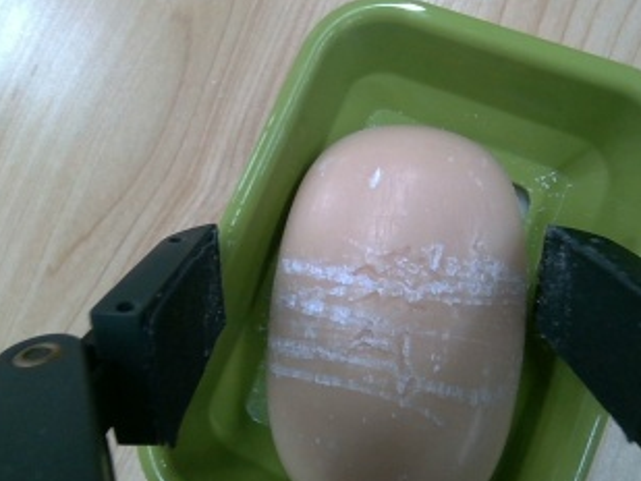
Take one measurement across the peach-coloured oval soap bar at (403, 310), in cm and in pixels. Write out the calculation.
Real size ≈ 5.0 cm
Edges: (272, 310), (523, 310)
Apparent size = 523 - 272 = 251 px
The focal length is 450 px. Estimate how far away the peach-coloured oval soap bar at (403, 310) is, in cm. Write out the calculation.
Depth = focal length · real size / apparent size = 450 · 5.0 / 251 = 9.0 cm
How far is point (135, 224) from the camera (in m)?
0.145
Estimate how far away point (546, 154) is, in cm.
12.1
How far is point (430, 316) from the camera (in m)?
0.083
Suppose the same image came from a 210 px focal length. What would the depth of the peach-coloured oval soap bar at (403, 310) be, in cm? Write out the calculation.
Depth = focal length · real size / apparent size = 210 · 5.0 / 251 = 4.2 cm
